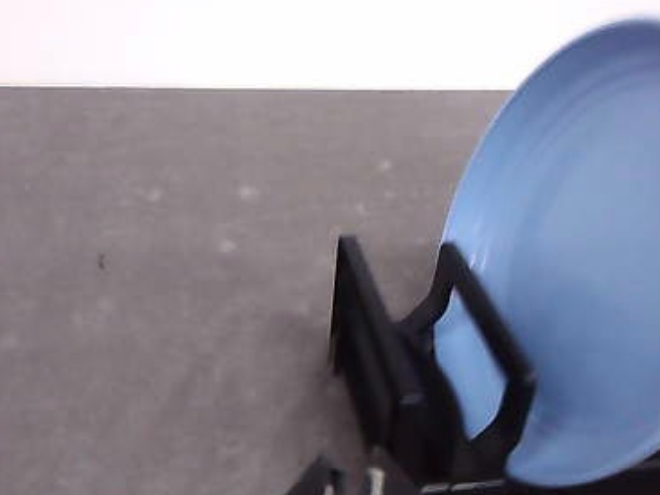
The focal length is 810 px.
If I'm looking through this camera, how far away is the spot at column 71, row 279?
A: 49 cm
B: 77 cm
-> A
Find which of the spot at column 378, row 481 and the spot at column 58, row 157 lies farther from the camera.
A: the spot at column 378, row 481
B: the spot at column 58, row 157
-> B
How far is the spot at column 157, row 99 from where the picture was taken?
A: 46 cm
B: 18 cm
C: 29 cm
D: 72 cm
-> D
